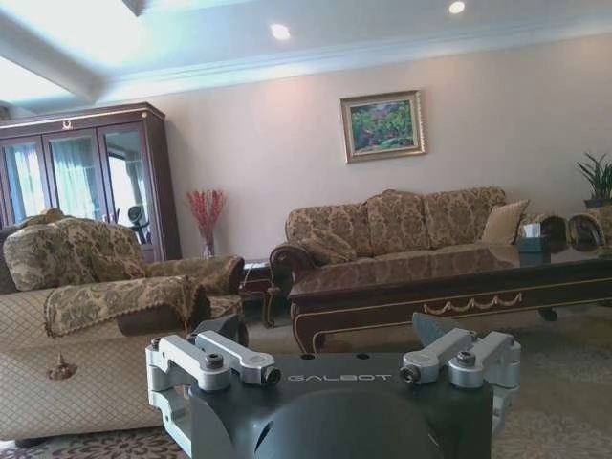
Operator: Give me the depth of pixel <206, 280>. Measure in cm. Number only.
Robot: 223.7
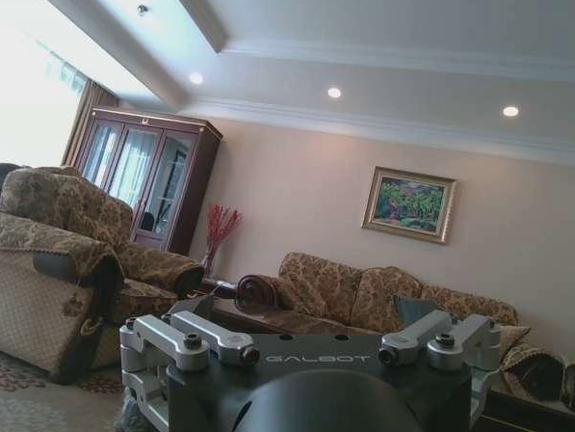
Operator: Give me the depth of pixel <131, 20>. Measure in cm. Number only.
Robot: 320.0
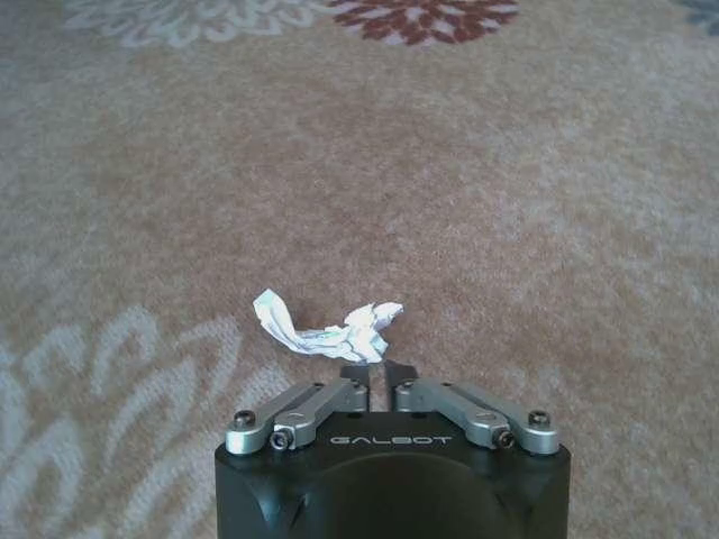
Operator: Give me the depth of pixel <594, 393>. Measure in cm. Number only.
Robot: 24.3
